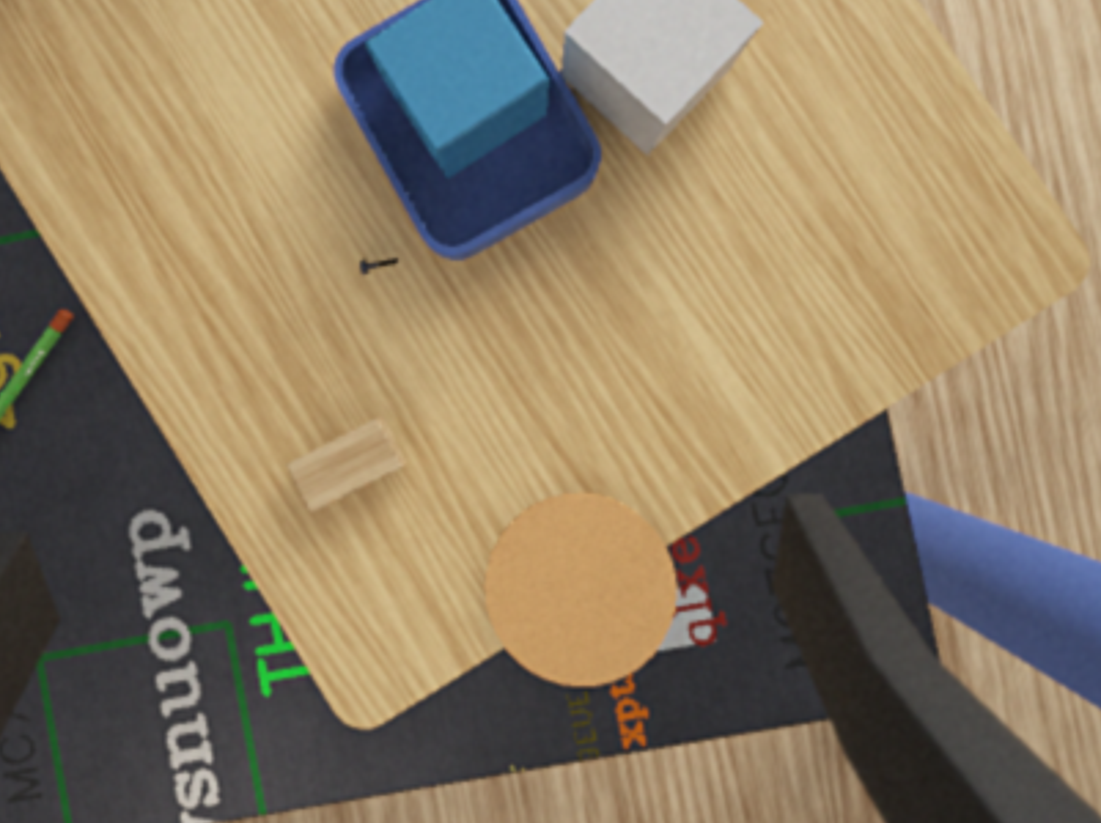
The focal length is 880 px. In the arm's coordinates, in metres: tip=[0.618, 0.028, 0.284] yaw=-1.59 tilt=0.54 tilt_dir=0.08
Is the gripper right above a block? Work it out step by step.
Block: pixel (347, 464)
Where the gripper would land: (497, 409)
Error right in the image ~ -0.070 m
Error up in the image ~ -0.022 m
Image right, in the arm's axes = (cos(yaw), sin(yaw)) = (cos(-1.59), sin(-1.59)) = (-0.019, -1.000)
Image up, in the arm's axes = (-sin(yaw), cos(yaw)) = (1.000, -0.019)
Move = error right * image right + error up * image up = -0.070 * (-0.019, -1.000) + (-0.022) * (1.000, -0.019) = (-0.021, 0.070) m
Target = tip + move = (0.618, 0.028) + (-0.021, 0.070) = (0.597, 0.098) m
Distance to move = sqrt((-0.021)**2 + 0.070**2) = 0.073 m
Lined up (within 0.02 m)? 0.073 >= 0.02, so no
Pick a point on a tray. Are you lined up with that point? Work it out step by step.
Tray: pixel (487, 176)
Where the gripper would land: (497, 409)
Error right in the image ~ 0.001 m
Error up in the image ~ 0.110 m
Image right, in the arm's axes = (cos(yaw), sin(yaw)) = (cos(-1.59), sin(-1.59)) = (-0.019, -1.000)
Image up, in the arm's axes = (-sin(yaw), cos(yaw)) = (1.000, -0.019)
Move = error right * image right + error up * image up = 0.001 * (-0.019, -1.000) + 0.110 * (1.000, -0.019) = (0.110, -0.003) m
Target = tip + move = (0.618, 0.028) + (0.110, -0.003) = (0.728, 0.025) m
Distance to move = sqrt(0.110**2 + (-0.003)**2) = 0.110 m
Lined up (within 0.02 m)? 0.110 >= 0.02, so no
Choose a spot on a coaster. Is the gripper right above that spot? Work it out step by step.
Coaster: pixel (580, 588)
Where the gripper would land: (497, 409)
Error right in the image ~ 0.035 m
Error up in the image ~ -0.085 m
Image right, in the arm's axes = (cos(yaw), sin(yaw)) = (cos(-1.59), sin(-1.59)) = (-0.019, -1.000)
Image up, in the arm's axes = (-sin(yaw), cos(yaw)) = (1.000, -0.019)
Move = error right * image right + error up * image up = 0.035 * (-0.019, -1.000) + (-0.085) * (1.000, -0.019) = (-0.086, -0.033) m
Target = tip + move = (0.618, 0.028) + (-0.086, -0.033) = (0.532, -0.005) m
Distance to move = sqrt((-0.086)**2 + (-0.033)**2) = 0.092 m
Lined up (within 0.02 m)? 0.092 >= 0.02, so no
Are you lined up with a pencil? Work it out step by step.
Pencil: pixel (12, 390)
Where the gripper would land: (497, 409)
Error right in the image ~ -0.234 m
Error up in the image ~ 0.020 m
Image right, in the arm's axes = (cos(yaw), sin(yaw)) = (cos(-1.59), sin(-1.59)) = (-0.019, -1.000)
Image up, in the arm's axes = (-sin(yaw), cos(yaw)) = (1.000, -0.019)
Move = error right * image right + error up * image up = -0.234 * (-0.019, -1.000) + 0.020 * (1.000, -0.019) = (0.024, 0.234) m
Target = tip + move = (0.618, 0.028) + (0.024, 0.234) = (0.642, 0.262) m
Distance to move = sqrt(0.024**2 + 0.234**2) = 0.235 m
Lined up (within 0.02 m)? 0.235 >= 0.02, so no
